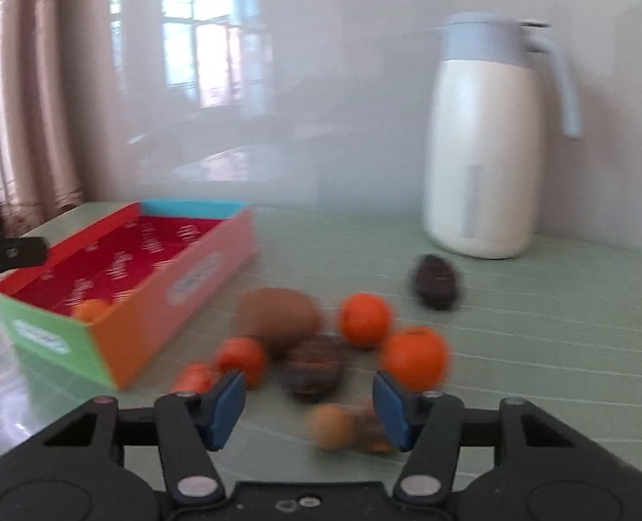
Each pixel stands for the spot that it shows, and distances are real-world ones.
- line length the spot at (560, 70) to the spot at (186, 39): 55.8 cm
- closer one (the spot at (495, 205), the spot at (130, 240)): the spot at (495, 205)
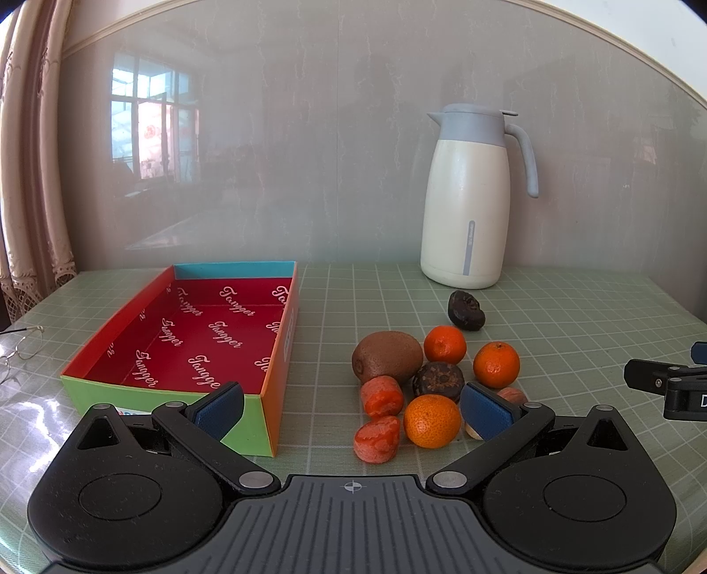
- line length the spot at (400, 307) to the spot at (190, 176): 43.9 cm
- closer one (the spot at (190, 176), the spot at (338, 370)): the spot at (338, 370)
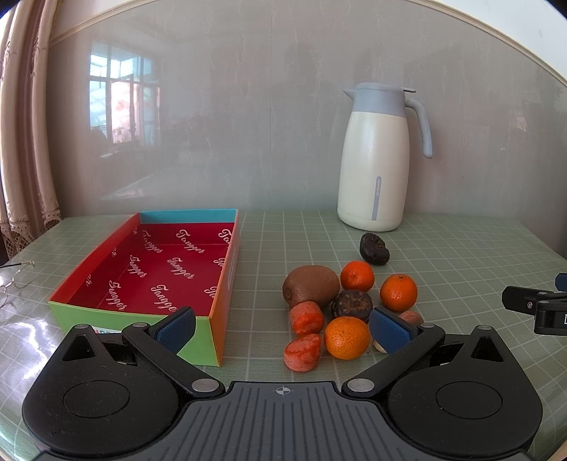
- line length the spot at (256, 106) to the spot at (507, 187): 70.9 cm
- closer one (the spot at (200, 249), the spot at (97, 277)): the spot at (97, 277)
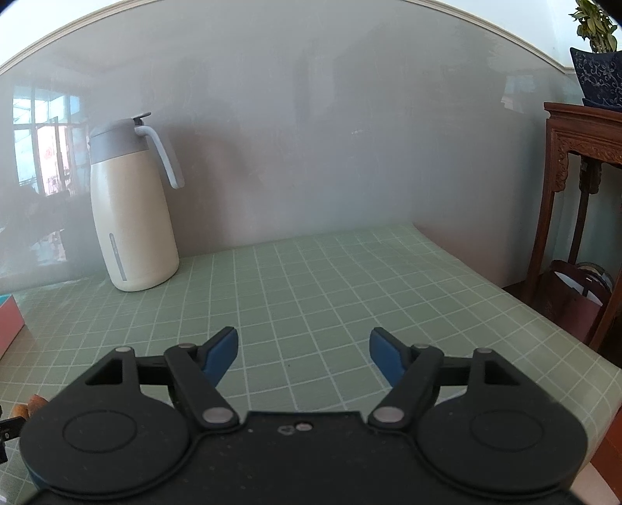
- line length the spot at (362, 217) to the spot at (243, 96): 33.5 cm
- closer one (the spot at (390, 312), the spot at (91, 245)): the spot at (390, 312)
